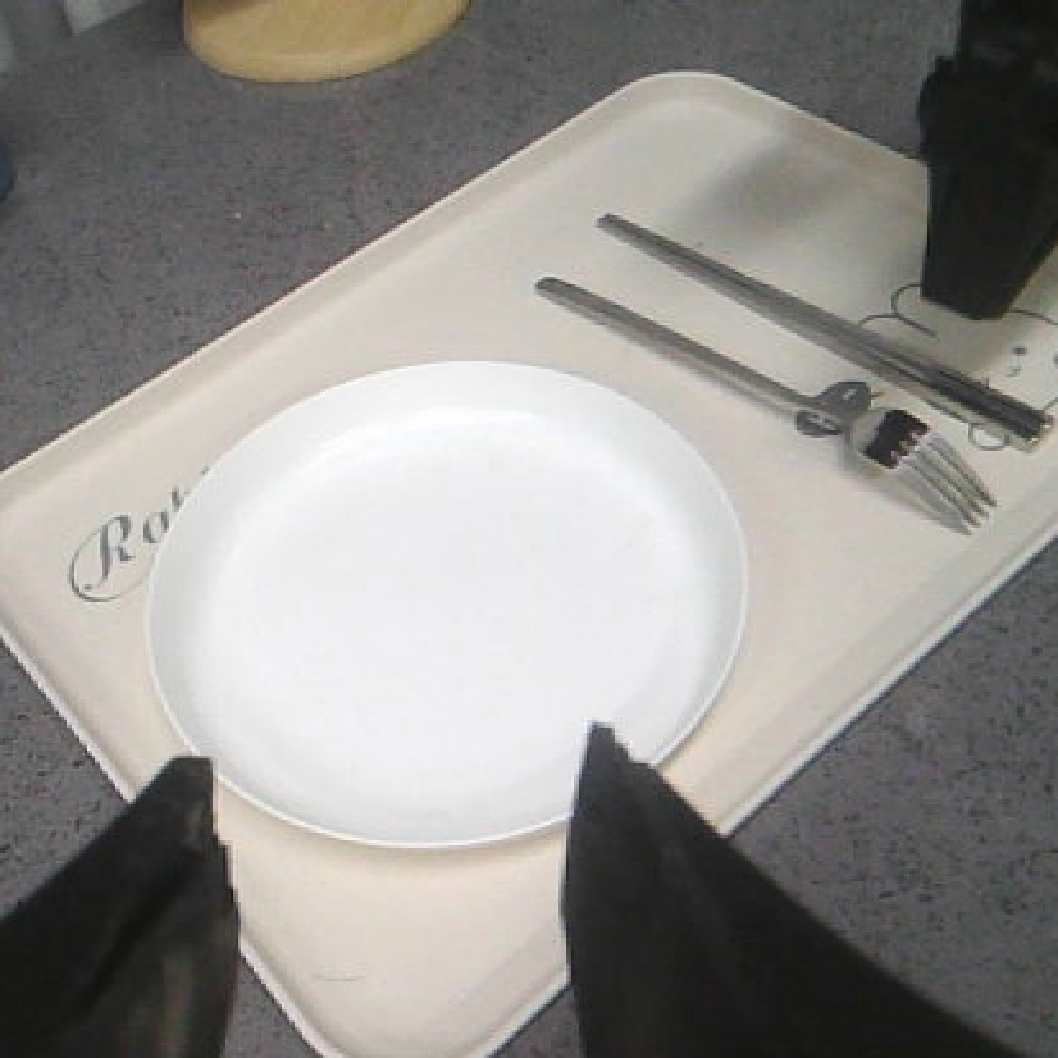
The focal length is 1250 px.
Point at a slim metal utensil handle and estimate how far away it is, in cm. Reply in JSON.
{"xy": [951, 390], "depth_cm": 42.5}
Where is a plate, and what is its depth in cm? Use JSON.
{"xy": [454, 564], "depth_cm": 40.6}
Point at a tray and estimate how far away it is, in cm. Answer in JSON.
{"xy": [411, 959], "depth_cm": 33.0}
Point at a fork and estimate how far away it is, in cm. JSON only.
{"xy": [887, 436], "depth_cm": 40.2}
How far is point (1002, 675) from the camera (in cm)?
35.8
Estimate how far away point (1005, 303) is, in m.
0.382
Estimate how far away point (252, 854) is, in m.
0.355
